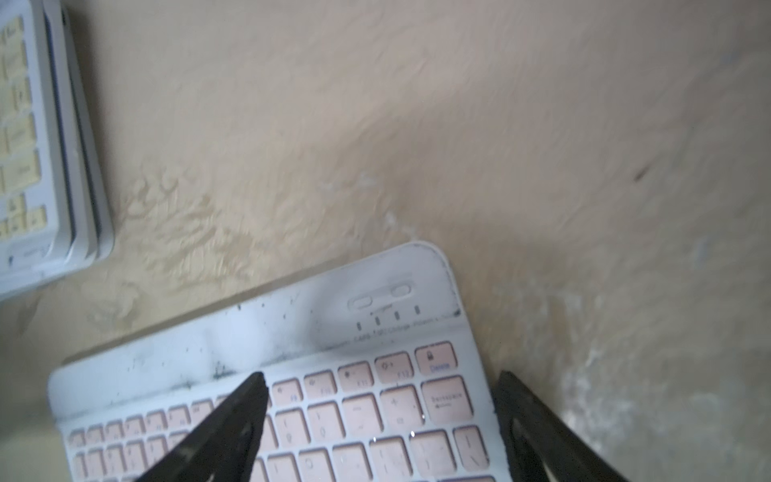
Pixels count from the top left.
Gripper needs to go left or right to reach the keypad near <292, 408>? Looks like left.
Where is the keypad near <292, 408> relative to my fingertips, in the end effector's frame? It's 1.6 in left, 1.1 in down and 0.5 in forward in the gripper's frame.
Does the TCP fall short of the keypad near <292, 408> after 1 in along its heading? No.
